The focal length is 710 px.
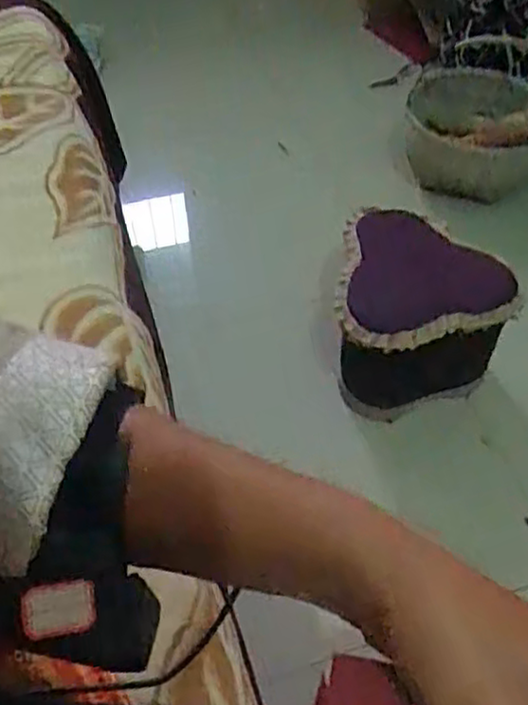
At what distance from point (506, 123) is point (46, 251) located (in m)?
1.069

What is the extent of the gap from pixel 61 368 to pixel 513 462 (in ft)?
3.012

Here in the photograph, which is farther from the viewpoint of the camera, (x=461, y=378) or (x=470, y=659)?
(x=461, y=378)

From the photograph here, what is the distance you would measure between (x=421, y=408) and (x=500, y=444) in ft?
0.425

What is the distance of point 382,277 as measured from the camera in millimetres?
1051

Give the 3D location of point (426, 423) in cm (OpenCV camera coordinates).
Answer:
(25.5, 11.2, 110.9)

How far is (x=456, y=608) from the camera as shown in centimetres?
24.2

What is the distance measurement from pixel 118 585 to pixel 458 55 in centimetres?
136.8

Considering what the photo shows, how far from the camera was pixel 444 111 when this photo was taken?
1.468 m

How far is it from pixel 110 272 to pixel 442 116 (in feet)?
3.166

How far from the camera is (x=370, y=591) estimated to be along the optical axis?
0.823 feet

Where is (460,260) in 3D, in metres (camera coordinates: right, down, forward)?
(0.288, -0.135, 1.032)

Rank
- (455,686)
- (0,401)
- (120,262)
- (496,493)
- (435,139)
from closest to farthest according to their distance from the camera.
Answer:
(455,686)
(0,401)
(120,262)
(496,493)
(435,139)

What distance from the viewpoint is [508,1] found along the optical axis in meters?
1.368

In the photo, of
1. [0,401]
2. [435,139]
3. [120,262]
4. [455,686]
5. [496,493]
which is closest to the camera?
[455,686]

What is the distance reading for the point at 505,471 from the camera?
41.68 inches

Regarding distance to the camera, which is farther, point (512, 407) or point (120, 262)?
point (512, 407)

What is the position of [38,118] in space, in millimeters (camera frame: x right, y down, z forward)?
(-291, -302, 911)

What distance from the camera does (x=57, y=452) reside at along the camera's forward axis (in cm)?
26.1

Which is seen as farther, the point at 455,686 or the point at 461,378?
the point at 461,378

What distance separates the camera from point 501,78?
4.595ft

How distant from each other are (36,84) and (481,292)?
2.191 ft

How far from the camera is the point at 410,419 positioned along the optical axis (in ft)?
3.650
